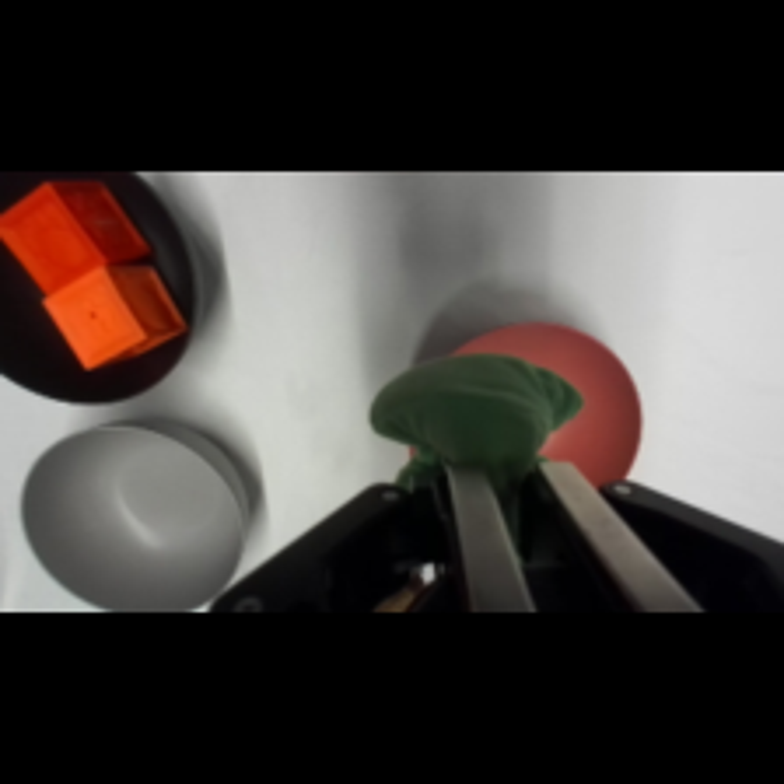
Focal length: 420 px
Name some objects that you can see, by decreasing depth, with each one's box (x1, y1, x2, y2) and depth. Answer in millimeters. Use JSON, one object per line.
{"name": "gray bowl", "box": [21, 424, 248, 612], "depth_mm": 392}
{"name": "red bowl", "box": [455, 322, 644, 486], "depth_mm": 333}
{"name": "black bowl", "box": [0, 172, 196, 406], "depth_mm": 312}
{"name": "orange block", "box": [46, 266, 186, 371], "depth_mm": 288}
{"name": "orange block", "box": [0, 182, 150, 294], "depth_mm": 274}

